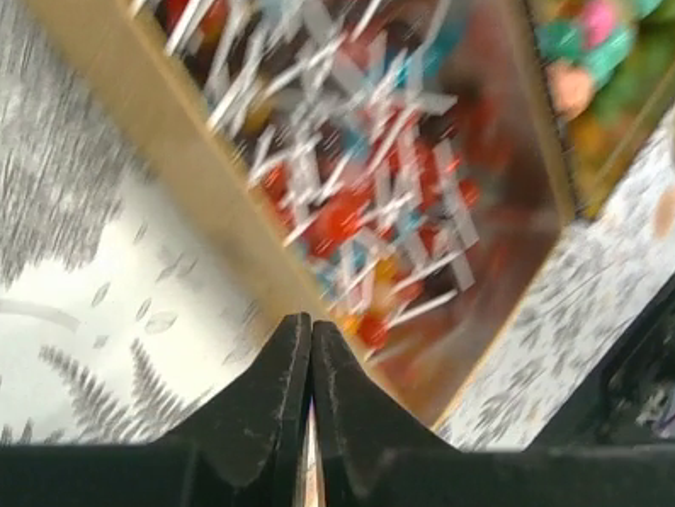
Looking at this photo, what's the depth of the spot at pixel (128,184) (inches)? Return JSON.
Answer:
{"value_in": 7.5}
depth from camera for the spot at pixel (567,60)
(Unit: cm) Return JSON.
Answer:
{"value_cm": 31.9}
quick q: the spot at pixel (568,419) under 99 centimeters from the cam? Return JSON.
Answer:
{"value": true}
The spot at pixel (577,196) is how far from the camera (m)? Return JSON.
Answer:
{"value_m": 0.270}
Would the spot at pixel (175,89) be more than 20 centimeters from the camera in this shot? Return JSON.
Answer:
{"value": false}
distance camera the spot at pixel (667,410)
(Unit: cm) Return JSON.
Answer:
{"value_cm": 56.9}
